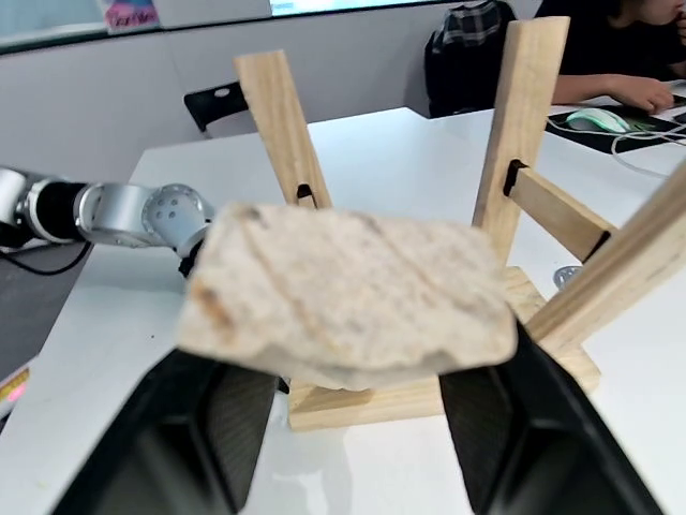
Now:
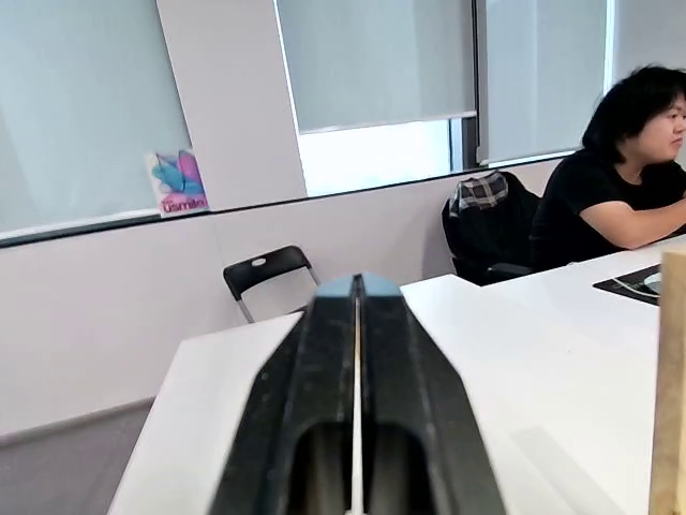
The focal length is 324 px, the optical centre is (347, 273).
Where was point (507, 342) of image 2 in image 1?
[421, 160]
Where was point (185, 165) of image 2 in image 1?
out of view
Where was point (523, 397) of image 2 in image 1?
[412, 193]
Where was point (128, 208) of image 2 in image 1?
[71, 21]
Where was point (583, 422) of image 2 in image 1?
[445, 206]
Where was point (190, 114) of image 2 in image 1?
out of view
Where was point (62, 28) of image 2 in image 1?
out of view
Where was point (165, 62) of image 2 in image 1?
out of view
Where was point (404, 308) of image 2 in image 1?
on the gripper
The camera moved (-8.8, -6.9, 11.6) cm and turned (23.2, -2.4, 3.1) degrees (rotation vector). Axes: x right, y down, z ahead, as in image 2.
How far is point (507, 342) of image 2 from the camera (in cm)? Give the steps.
Same point in image 1: (421, 160)
Lens distortion: small
Corrected for the turn = (421, 160) rotated by (-23.2, 2.4, -3.1) degrees = (429, 291)
Shift in x = 429 − 507 = -78 px
Pixels from centre = 429 − 347 = 82 px
Depth = (focal length × move right − pixels from centre × move ahead) ÷ shift = (324 × (-8.8) − 82 × 11.6) ÷ (-78) = (-2851.2 − 951.2) ÷ (-78) = -3802.4 ÷ (-78) = 48.7 cm
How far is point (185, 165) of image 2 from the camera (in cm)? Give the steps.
Same point in image 1: out of view, so can't triangulate
Depth by eye ≈ 148.2 cm
